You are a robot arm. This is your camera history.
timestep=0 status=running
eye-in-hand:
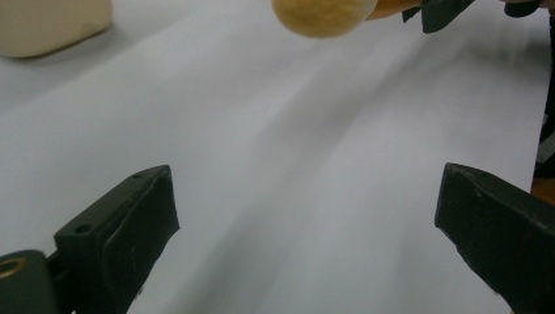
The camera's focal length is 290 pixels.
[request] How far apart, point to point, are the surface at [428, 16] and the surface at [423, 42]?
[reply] 12.0 cm
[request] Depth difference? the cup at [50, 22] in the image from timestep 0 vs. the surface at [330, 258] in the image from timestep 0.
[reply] 3.0 cm
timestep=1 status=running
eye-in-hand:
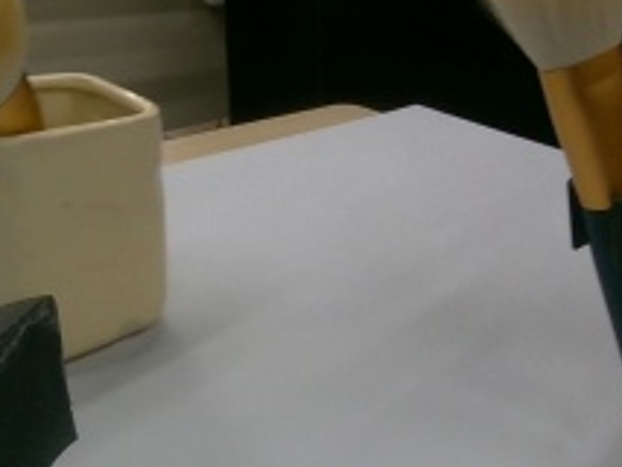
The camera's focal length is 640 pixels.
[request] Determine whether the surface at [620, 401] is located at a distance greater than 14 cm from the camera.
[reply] Yes
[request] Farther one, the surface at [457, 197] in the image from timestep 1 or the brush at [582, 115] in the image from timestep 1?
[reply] The surface at [457, 197] in the image from timestep 1
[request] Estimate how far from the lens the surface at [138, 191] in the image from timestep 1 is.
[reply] 26.9 cm
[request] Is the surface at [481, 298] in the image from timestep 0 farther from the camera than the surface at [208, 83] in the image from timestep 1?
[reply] No
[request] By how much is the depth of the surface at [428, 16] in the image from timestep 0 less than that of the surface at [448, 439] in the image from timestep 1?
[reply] 8.4 cm
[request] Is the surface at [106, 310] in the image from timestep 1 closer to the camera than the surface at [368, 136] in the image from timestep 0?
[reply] No
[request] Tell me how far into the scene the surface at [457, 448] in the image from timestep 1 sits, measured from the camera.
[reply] 25.7 cm
